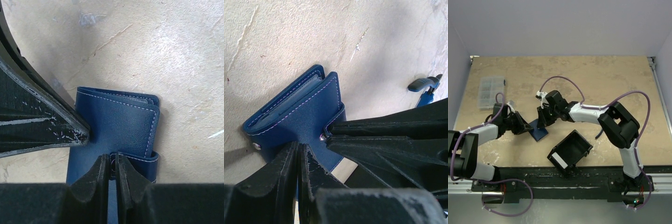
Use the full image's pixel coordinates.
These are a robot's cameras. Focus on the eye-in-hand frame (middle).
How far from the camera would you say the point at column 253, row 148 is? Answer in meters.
0.135 m
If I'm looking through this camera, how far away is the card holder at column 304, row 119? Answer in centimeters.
14.2 cm
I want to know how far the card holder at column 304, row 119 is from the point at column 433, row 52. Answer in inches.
13.2 in
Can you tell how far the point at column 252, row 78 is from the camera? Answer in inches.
4.4 in
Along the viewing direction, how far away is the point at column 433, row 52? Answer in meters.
0.389 m
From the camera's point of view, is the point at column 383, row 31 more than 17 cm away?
yes
